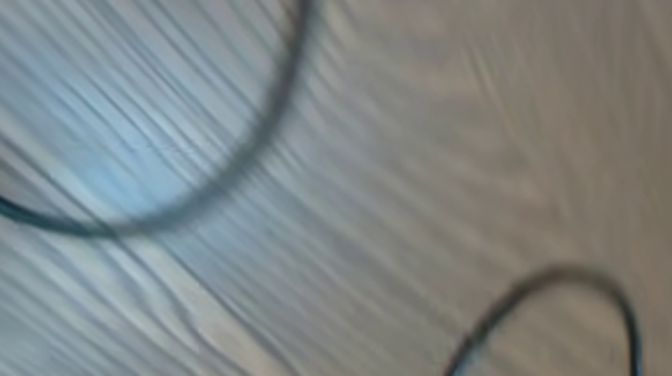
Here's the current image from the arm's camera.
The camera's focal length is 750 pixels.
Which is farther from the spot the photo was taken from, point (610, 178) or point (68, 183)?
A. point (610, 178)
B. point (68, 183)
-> A
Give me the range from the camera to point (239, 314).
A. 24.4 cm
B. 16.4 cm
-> A
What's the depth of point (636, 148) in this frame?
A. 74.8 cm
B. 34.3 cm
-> B
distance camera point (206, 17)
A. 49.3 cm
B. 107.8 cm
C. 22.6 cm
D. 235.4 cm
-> C
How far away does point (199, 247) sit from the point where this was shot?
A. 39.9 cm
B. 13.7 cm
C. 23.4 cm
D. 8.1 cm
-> C
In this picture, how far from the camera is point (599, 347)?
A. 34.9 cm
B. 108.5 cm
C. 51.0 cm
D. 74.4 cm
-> A
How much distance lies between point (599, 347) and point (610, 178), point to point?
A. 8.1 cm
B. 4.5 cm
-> A
